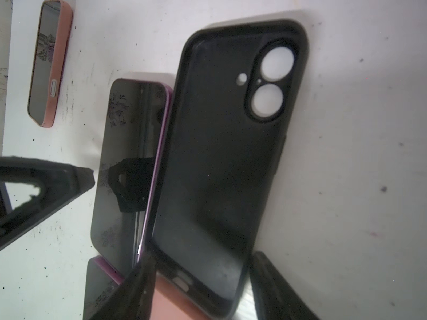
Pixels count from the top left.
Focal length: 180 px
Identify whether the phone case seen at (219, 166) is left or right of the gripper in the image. right
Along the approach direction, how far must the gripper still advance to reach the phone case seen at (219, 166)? 1.3 inches
